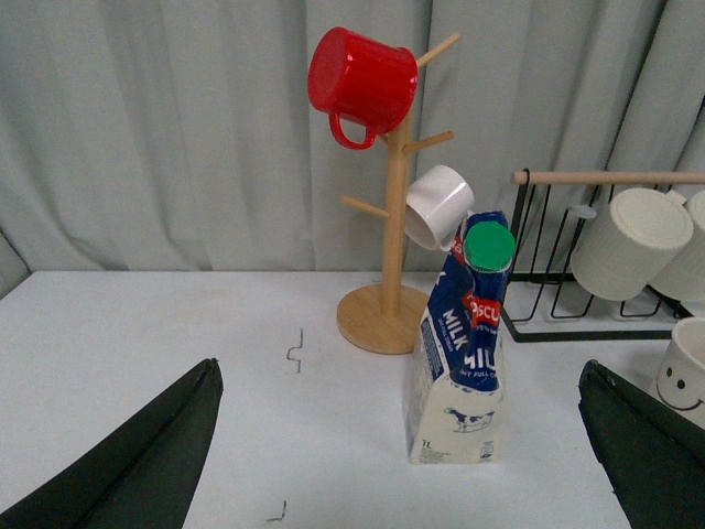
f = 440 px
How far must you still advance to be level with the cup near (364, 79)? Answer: 29.2 cm
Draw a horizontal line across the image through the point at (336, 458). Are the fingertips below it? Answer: no
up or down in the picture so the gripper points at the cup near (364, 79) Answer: up
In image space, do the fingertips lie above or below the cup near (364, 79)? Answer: below
